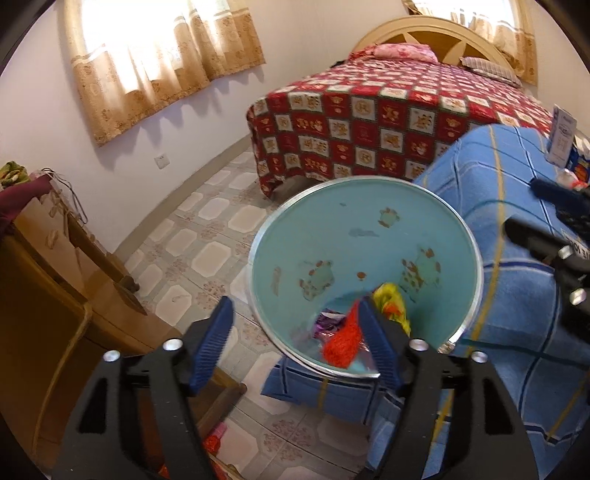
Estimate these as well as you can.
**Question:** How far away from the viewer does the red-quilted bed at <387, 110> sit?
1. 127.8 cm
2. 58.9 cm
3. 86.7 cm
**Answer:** 2

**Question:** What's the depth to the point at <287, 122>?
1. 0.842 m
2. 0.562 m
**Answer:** 1

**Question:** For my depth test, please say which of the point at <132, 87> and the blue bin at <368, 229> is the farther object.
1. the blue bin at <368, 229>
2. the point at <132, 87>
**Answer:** 2

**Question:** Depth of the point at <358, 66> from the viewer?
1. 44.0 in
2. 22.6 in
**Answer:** 1

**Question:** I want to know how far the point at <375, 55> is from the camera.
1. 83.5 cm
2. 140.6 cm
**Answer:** 2

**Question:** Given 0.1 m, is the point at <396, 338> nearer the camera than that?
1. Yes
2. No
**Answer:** 1

